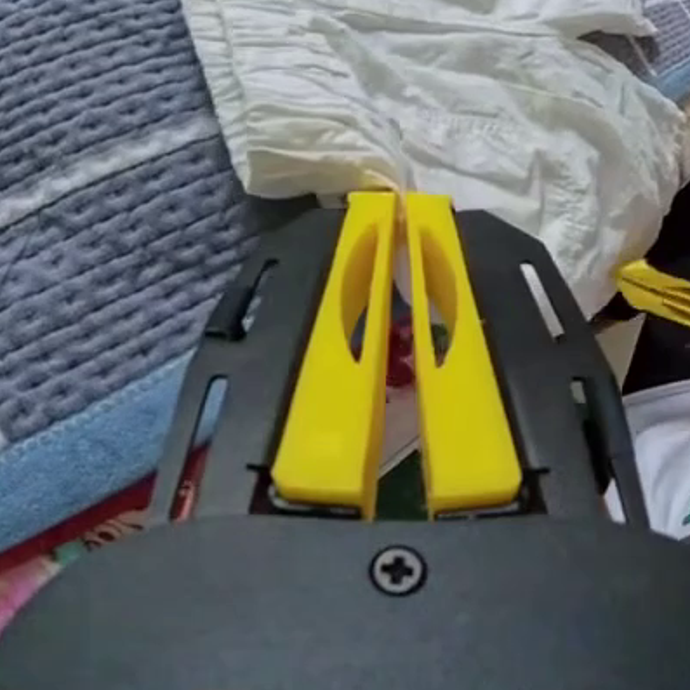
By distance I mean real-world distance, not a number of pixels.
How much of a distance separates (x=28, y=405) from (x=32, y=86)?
0.134 m

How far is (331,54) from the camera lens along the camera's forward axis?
20.3 cm

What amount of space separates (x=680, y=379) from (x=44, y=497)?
0.504m

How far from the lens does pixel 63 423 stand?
0.583 ft

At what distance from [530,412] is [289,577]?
1.71 inches

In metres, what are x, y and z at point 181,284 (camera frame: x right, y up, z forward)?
(-0.067, 0.022, 0.195)

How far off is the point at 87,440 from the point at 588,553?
18.0 centimetres

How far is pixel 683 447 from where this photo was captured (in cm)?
32.4

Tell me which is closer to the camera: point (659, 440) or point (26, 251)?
point (26, 251)

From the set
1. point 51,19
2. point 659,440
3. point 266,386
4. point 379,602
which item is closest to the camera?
point 379,602

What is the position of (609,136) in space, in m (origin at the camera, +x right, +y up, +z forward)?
(0.176, 0.130, 0.270)

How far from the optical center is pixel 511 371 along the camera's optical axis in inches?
3.16

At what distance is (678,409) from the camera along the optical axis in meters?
0.376

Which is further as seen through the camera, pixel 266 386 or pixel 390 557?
pixel 266 386

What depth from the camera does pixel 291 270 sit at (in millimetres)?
97

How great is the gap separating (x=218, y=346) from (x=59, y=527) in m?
0.152

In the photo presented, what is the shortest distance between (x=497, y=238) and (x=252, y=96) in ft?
0.451

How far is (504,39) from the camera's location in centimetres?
24.7

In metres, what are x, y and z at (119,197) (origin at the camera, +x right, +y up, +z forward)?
(-0.096, 0.056, 0.187)

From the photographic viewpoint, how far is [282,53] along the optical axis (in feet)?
0.637

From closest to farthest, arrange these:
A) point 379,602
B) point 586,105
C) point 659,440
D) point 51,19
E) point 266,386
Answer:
1. point 379,602
2. point 266,386
3. point 51,19
4. point 586,105
5. point 659,440

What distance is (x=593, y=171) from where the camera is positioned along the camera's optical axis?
27.2 cm

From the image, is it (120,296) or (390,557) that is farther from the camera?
(120,296)
